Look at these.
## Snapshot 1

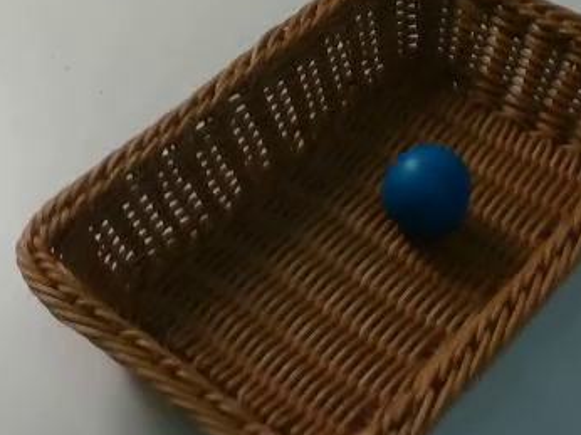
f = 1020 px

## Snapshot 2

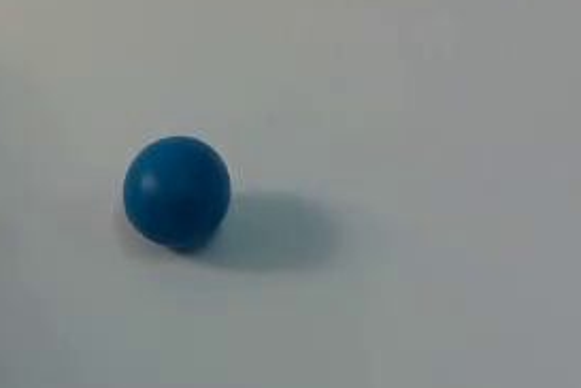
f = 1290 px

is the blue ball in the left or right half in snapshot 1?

Right.

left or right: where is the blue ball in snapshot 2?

Left.

